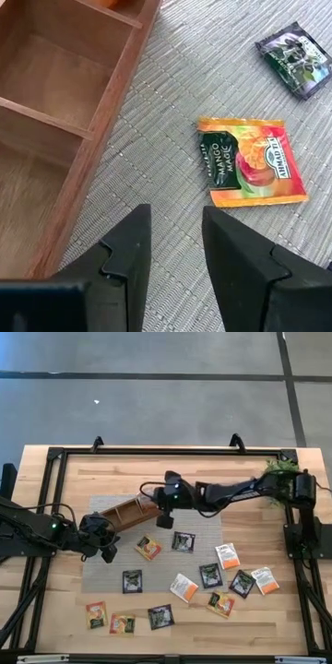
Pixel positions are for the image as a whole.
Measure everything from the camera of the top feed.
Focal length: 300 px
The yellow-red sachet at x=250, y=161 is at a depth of 20.4 centimetres.
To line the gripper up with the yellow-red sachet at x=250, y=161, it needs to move 5.4 centimetres to the right.
